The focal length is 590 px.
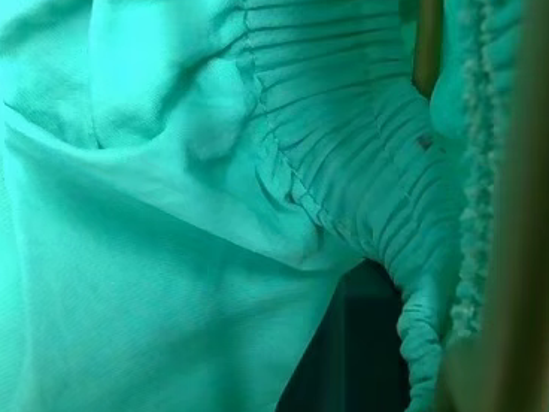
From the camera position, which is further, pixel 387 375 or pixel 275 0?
pixel 275 0

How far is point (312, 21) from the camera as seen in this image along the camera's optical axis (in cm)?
8.9

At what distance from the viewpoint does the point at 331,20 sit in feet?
0.290

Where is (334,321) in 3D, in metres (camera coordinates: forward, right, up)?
(0.068, 0.007, -0.014)

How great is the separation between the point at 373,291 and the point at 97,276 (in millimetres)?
48

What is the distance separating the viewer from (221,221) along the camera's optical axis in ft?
0.309

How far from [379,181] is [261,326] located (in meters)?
0.033

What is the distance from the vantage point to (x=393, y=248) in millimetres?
77

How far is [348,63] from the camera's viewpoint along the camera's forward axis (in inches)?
3.50

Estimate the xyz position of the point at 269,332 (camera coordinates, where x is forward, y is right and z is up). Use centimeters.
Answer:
(9.9, -0.1, -2.1)

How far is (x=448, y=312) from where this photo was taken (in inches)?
2.62

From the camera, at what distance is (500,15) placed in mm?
67

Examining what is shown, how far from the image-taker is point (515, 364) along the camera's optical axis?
0.194 ft

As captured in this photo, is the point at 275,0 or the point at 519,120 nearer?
the point at 519,120

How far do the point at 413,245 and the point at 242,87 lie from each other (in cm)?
3.8

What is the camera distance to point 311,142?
0.297ft

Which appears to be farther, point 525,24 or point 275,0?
point 275,0

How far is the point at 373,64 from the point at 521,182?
0.036 meters

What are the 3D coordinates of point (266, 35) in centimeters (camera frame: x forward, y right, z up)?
(9.1, -0.1, 2.6)

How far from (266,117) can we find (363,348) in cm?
4.2
